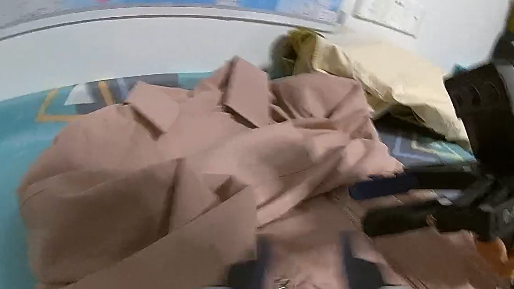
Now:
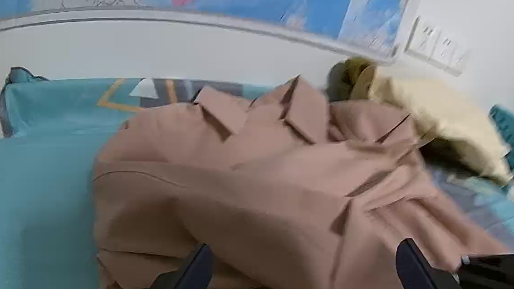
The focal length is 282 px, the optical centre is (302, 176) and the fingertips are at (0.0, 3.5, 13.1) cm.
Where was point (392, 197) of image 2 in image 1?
[346, 175]
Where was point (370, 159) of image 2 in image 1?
[319, 137]
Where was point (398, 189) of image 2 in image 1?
[353, 166]
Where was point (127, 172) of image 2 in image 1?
[43, 194]
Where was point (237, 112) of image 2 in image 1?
[170, 106]
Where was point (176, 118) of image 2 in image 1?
[105, 124]
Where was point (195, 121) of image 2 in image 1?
[126, 123]
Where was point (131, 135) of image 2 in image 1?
[56, 151]
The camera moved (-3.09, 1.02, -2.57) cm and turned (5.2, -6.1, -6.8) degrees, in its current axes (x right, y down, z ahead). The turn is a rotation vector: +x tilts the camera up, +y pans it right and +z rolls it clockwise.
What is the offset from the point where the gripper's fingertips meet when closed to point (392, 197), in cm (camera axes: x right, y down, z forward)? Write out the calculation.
Match in image 1: (346, 175)
Lens distortion: too large to triangulate
Depth by eye ≈ 33.0 cm
Right of the camera ≈ 10.9 cm
Down from the camera ≈ 2.5 cm
Offset = (right, down, depth) − fingertips = (10.9, 2.5, 33.0) − (0.0, 3.5, 13.1) = (10.9, -1.0, 19.9) cm
Is that point where the fingertips would close? no
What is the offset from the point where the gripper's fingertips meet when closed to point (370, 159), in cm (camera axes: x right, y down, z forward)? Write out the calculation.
Match in image 1: (319, 137)
Lens distortion: too large to triangulate
Depth by eye ≈ 37.5 cm
Right of the camera ≈ 9.2 cm
Down from the camera ≈ -2.2 cm
Offset = (right, down, depth) − fingertips = (9.2, -2.2, 37.5) − (0.0, 3.5, 13.1) = (9.2, -5.7, 24.4) cm
Is that point where the fingertips would close? no
